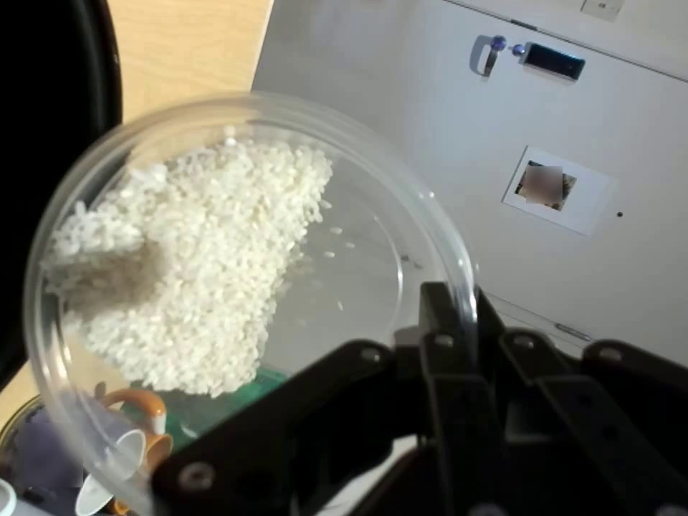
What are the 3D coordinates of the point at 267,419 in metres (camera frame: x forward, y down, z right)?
(0.098, 0.030, -0.014)

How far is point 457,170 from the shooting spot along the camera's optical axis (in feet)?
6.44

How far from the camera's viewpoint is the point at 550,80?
177.2cm

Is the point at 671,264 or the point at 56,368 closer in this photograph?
the point at 56,368

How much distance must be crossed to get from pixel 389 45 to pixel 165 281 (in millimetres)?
1914

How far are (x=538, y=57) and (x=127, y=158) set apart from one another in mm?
1865

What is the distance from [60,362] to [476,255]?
196.0 cm

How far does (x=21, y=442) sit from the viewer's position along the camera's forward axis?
46.8 centimetres

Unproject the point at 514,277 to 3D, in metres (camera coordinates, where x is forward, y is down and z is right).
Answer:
(2.015, 0.076, 0.659)

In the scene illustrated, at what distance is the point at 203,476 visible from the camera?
3.31 inches

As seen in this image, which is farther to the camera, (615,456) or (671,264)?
(671,264)

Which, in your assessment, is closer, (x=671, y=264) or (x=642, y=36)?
(x=642, y=36)

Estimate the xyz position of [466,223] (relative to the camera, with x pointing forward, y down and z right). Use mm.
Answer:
(2013, -131, 470)

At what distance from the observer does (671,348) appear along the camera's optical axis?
1.92 m

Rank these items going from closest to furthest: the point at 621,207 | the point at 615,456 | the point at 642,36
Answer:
the point at 615,456 → the point at 642,36 → the point at 621,207

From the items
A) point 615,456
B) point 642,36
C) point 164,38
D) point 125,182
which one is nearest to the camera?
point 615,456

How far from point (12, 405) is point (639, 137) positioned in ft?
6.16

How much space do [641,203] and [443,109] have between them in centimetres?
75.7

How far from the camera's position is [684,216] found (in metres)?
1.77

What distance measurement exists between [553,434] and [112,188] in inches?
5.79

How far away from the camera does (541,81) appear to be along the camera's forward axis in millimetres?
1781

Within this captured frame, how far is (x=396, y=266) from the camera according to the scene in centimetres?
18.9

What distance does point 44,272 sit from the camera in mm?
169
